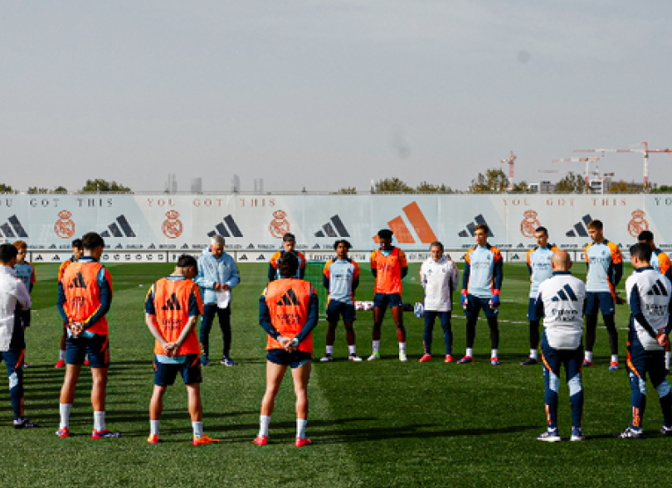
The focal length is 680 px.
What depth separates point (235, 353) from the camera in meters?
12.8

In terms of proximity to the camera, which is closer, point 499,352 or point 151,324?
point 151,324

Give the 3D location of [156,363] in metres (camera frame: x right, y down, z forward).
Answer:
(-1.79, 1.19, 6.79)

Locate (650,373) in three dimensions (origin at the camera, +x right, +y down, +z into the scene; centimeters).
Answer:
(331, 137, 717)

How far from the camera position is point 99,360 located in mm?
7058

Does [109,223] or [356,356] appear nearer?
[356,356]

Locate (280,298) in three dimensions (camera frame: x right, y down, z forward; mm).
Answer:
(-540, 536, 6662)

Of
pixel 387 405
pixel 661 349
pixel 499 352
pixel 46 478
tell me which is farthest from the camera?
pixel 499 352

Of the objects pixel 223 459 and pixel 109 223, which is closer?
pixel 223 459

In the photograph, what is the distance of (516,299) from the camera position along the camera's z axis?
23.4 meters

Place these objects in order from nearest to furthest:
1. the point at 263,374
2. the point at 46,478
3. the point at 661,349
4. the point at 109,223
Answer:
the point at 46,478 → the point at 661,349 → the point at 263,374 → the point at 109,223

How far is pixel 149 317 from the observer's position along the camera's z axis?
6810mm

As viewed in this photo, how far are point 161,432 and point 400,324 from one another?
543 cm

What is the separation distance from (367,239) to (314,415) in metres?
28.6

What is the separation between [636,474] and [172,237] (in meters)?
33.1

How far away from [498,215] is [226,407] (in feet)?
99.9

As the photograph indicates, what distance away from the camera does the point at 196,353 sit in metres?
6.80

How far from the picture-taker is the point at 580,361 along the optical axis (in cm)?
691

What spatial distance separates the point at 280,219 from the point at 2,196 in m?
15.0

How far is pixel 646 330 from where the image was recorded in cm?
693

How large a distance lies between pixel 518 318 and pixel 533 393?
914 centimetres

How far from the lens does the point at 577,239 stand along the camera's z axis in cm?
3721

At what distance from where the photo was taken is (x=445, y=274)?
38.4 ft
